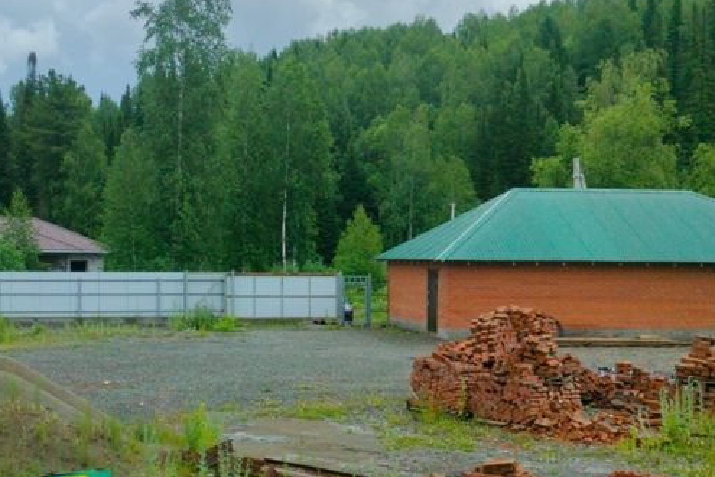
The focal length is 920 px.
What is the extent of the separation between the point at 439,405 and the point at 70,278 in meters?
21.9

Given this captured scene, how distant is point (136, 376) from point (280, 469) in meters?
10.7

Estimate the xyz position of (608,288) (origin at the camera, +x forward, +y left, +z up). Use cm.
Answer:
(3106, -807, -165)

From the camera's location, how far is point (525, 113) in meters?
76.3

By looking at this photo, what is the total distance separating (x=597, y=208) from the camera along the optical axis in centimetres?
3365

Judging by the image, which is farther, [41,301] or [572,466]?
[41,301]

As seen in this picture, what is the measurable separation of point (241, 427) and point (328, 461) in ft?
9.21

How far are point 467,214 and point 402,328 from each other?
16.5 ft

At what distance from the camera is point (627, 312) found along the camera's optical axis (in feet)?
102

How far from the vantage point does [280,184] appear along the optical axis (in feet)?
159

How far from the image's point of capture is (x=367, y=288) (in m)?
36.3

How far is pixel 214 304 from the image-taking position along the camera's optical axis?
118 feet

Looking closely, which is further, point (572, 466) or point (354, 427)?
point (354, 427)

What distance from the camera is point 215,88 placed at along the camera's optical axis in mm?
40454

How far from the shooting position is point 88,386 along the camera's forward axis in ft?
57.7

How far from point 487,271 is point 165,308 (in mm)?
12936

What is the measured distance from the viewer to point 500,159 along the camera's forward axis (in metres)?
73.5

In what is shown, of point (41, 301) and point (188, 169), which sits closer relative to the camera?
point (41, 301)

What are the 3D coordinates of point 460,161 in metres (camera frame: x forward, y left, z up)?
(68.23, -7.25, 5.53)

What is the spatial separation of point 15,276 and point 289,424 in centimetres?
2213

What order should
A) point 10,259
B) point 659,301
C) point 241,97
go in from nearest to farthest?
1. point 659,301
2. point 10,259
3. point 241,97

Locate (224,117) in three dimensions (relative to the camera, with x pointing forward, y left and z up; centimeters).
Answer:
(4393, 638, 576)

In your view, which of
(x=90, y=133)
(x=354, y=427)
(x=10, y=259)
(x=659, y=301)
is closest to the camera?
(x=354, y=427)
